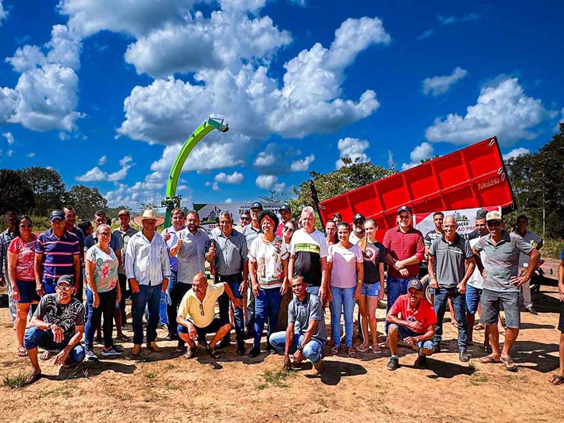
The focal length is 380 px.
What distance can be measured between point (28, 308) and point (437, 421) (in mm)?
5184

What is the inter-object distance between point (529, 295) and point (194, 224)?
6637 mm

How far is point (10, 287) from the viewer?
5.53 m

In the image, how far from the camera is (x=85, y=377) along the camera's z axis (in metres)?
4.51

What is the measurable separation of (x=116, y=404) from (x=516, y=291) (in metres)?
4.78

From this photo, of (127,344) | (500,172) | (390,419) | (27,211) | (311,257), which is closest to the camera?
(390,419)

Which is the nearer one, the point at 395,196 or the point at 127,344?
the point at 127,344

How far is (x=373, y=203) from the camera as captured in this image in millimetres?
8429

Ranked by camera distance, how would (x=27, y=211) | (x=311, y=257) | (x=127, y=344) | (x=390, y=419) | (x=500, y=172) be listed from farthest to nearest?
1. (x=27, y=211)
2. (x=500, y=172)
3. (x=127, y=344)
4. (x=311, y=257)
5. (x=390, y=419)

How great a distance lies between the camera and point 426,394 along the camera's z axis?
13.3ft

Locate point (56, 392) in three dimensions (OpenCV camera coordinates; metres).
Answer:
(-2.43, 1.95, 4.14)

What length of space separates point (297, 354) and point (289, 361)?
0.72 feet

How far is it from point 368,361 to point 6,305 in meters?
7.98

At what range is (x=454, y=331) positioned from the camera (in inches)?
246

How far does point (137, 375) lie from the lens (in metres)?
4.61

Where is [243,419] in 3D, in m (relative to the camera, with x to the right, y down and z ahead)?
(-0.37, 1.99, 3.62)

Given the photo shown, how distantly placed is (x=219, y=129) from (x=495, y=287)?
9716 millimetres

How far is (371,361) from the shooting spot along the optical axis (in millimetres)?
4951

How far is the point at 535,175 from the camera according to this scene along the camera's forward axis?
27.7m

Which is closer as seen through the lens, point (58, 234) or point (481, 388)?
point (481, 388)

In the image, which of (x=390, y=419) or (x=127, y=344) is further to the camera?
(x=127, y=344)

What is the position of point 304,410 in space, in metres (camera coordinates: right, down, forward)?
(0.23, 1.99, 3.75)

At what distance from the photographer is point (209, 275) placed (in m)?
9.81
